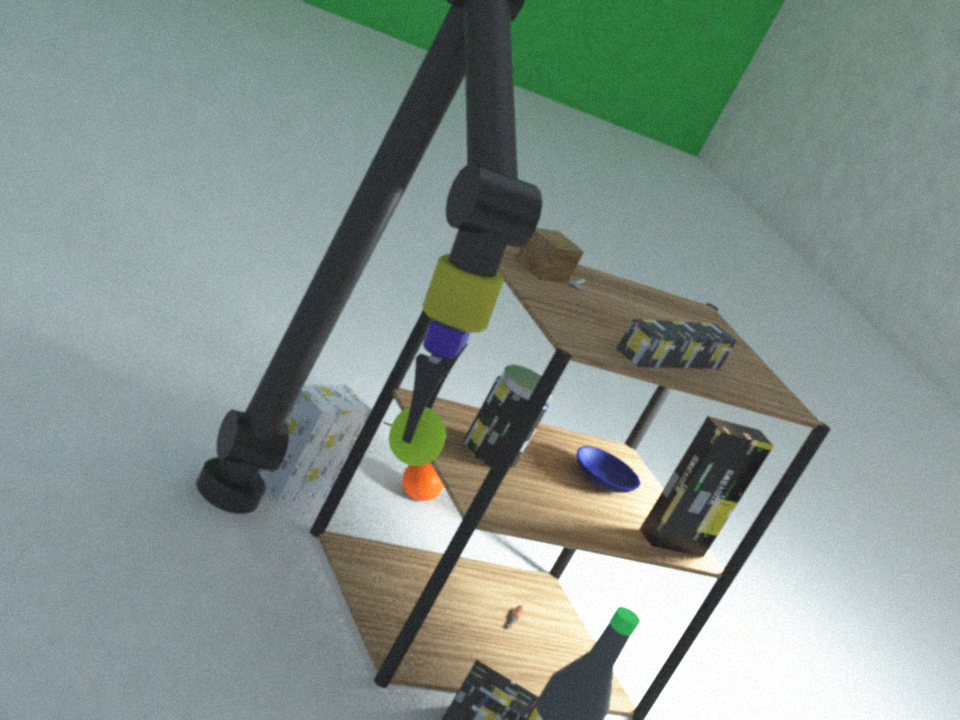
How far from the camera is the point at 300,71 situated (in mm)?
4269

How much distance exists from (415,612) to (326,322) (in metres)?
0.395

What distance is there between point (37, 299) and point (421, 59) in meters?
2.844

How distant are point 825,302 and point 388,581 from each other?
2887 mm

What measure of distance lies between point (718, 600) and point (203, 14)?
2.782 metres

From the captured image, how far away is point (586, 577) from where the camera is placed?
2.461 metres

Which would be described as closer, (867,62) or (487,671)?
(487,671)

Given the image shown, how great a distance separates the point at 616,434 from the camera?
3040 millimetres

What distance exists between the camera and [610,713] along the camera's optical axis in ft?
7.027

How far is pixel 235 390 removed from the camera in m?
2.460

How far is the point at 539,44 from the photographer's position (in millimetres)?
5350

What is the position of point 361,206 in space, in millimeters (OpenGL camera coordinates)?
(-148, 192, -1966)

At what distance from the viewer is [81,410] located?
86.27 inches

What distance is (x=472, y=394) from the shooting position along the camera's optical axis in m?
2.883

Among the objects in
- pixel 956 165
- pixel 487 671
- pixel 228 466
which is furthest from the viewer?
pixel 956 165

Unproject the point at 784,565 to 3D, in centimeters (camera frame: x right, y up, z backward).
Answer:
(55.4, -37.4, -286.5)

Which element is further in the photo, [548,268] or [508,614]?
[508,614]

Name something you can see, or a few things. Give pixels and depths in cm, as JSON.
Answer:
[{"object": "bowl", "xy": [607, 470], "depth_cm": 218.2}, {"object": "box", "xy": [317, 441], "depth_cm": 220.3}]
